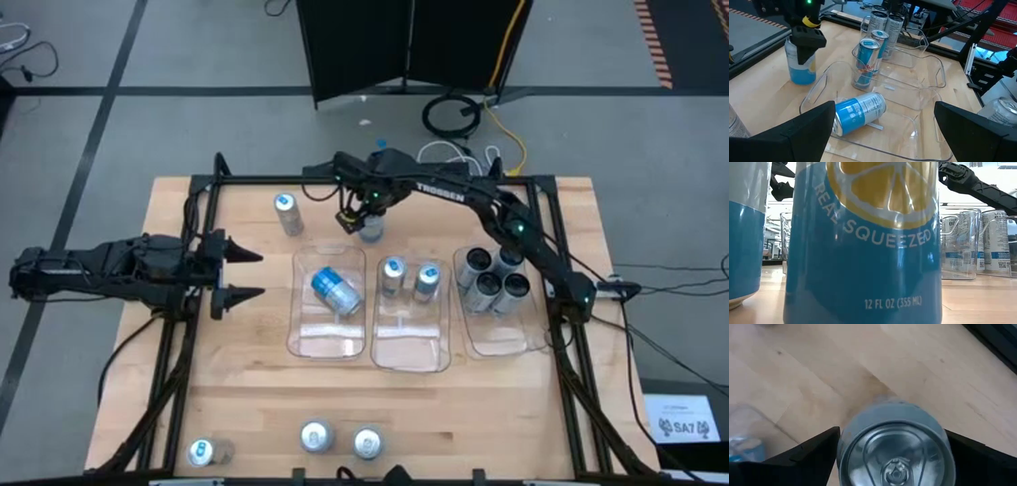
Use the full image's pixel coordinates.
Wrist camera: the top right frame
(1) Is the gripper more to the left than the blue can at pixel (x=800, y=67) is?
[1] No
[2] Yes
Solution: 1
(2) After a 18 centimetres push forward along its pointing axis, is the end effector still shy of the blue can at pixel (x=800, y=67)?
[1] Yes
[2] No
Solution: 1
